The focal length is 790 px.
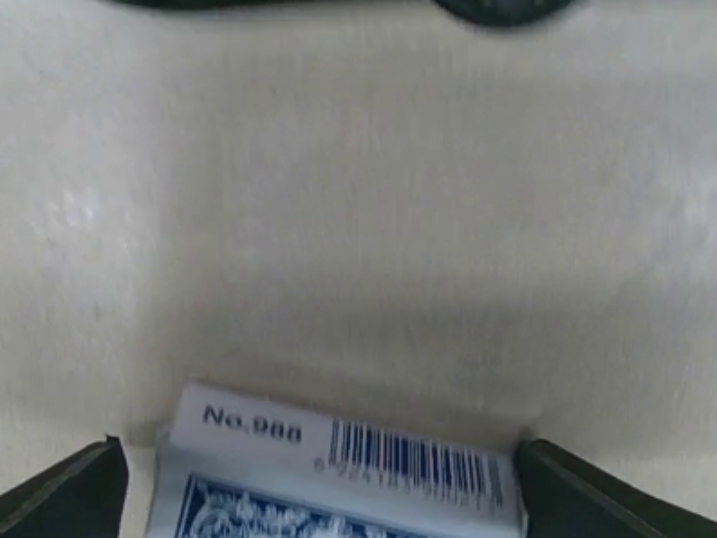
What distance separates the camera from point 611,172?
0.13m

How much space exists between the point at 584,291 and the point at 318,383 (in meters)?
0.05

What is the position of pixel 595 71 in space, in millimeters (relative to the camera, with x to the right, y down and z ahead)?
(36, -30, 119)

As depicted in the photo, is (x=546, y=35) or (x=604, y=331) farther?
(x=604, y=331)

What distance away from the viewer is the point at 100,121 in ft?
0.41

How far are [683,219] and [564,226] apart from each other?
0.02m

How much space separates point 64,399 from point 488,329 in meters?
0.08

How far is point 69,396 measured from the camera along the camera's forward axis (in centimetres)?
15.4

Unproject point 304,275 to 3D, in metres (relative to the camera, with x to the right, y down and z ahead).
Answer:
(-0.010, 0.001, 0.138)

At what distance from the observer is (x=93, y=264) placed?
0.14 m

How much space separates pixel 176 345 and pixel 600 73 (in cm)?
8.8

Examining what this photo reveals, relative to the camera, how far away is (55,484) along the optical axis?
0.367ft

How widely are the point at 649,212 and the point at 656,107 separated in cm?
1.8

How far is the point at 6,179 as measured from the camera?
0.13m

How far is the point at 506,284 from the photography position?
5.40 inches

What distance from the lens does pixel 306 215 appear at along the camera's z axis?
133 millimetres

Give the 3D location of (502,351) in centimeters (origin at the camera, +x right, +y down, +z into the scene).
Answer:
(2.6, 1.5, 14.4)

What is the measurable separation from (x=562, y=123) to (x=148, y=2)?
6.4 centimetres

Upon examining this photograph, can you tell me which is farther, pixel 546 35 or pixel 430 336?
pixel 430 336

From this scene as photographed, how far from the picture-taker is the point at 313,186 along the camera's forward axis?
13.0cm

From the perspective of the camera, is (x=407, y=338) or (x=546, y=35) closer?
(x=546, y=35)
